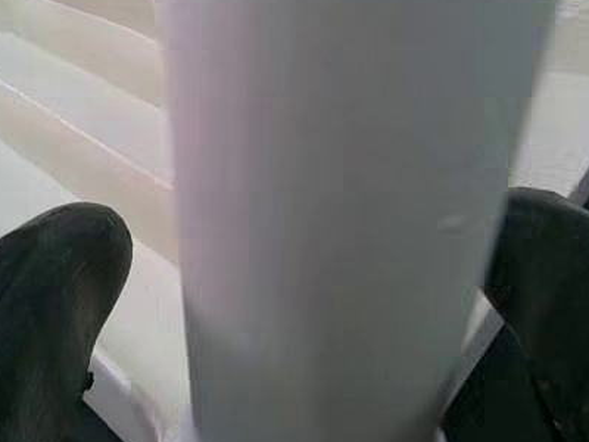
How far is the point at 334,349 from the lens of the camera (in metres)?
0.069

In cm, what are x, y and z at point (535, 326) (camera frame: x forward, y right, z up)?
(8.0, 3.0, -1.3)

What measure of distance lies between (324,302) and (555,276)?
0.101 ft

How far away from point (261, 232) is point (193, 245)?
1.5 cm

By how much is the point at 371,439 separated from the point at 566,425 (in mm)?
22

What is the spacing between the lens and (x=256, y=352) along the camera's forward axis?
0.072 meters

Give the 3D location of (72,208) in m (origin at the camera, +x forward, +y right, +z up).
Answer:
(0.087, -0.033, 0.002)

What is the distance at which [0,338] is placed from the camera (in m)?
0.061

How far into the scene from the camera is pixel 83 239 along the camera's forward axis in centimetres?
7.9

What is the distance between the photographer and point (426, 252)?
6.5 cm

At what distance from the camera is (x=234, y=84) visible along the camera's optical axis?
0.058m

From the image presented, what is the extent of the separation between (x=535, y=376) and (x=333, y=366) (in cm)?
2.7

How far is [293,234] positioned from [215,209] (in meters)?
0.010

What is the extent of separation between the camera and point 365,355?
0.071 m

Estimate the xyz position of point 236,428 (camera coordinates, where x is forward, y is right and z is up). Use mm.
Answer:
(82, -8, -27)

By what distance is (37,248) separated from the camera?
73mm

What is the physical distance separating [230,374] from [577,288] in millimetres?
43

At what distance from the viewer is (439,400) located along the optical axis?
3.27 inches
